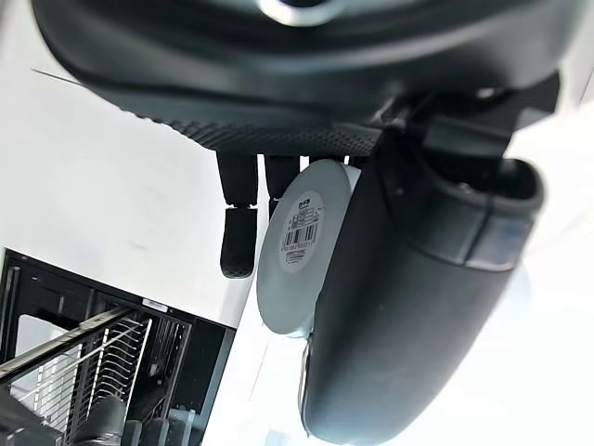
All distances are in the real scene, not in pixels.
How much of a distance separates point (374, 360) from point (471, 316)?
0.022 m

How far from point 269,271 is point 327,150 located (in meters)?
0.059

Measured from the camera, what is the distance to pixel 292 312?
100mm

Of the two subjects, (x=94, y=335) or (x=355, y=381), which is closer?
(x=355, y=381)

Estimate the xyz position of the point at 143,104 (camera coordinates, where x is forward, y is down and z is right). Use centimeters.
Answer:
(6.1, -2.9, -3.7)

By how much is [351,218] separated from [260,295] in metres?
0.080

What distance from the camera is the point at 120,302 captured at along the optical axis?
1.901 ft

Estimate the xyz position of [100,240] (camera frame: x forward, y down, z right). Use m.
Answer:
(0.527, 0.010, -0.403)

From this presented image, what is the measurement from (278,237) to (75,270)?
2.027 feet

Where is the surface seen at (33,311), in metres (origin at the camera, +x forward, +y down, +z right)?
(0.575, 0.163, -0.589)

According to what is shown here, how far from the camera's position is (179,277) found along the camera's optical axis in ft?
1.721

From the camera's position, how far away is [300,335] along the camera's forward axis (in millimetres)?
95

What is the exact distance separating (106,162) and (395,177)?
2.020 ft

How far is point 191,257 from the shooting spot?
518 millimetres

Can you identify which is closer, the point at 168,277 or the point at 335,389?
the point at 335,389

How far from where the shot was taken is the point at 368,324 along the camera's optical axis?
0.186 feet

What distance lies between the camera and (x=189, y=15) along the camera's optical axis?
3.7 centimetres

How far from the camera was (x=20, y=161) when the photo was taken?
1.705ft

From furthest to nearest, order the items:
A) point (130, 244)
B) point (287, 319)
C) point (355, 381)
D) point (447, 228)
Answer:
1. point (130, 244)
2. point (287, 319)
3. point (355, 381)
4. point (447, 228)

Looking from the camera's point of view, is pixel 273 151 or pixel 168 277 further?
pixel 168 277

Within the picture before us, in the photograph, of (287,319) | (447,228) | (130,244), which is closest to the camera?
(447,228)

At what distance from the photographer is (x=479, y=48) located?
0.133 feet

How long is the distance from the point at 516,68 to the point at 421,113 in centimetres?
1.5
